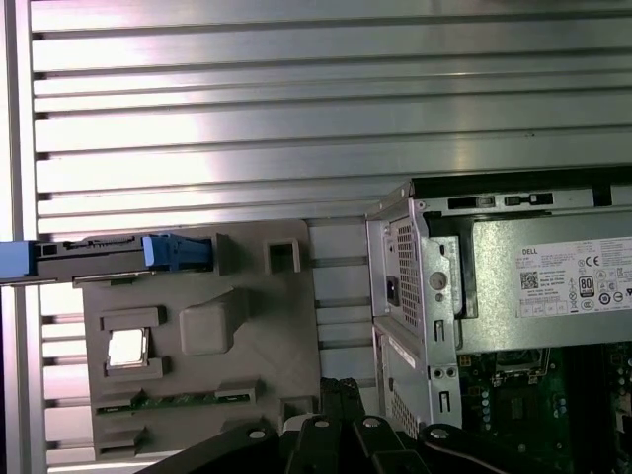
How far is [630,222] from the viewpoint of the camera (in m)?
0.23

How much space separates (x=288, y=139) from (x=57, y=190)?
0.754 feet

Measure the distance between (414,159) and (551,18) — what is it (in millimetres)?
206

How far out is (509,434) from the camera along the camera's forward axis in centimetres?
36.2

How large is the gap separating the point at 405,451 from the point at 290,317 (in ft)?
0.93

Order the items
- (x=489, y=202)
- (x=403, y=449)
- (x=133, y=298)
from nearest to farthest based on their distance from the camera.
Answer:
(x=403, y=449) < (x=489, y=202) < (x=133, y=298)

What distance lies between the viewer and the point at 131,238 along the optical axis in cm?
22.5

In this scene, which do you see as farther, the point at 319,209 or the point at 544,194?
the point at 319,209

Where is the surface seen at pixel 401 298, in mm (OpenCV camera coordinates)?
(69, 46, 316)

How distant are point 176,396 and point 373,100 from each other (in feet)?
1.13

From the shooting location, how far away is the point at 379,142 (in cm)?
38.6

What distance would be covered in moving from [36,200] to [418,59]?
0.40m

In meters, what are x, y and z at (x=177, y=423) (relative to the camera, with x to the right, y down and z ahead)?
(-0.130, 0.171, 0.364)

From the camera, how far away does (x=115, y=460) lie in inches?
14.35

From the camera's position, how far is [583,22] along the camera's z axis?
39.6 cm

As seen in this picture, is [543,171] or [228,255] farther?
[228,255]

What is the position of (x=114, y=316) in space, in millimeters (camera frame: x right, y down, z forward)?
(-187, 69, 358)

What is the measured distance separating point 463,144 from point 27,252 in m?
0.37

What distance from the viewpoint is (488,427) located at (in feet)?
1.18

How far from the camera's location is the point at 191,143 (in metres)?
0.38

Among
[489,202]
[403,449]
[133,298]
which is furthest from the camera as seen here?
[133,298]

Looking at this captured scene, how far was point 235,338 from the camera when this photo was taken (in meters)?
0.37
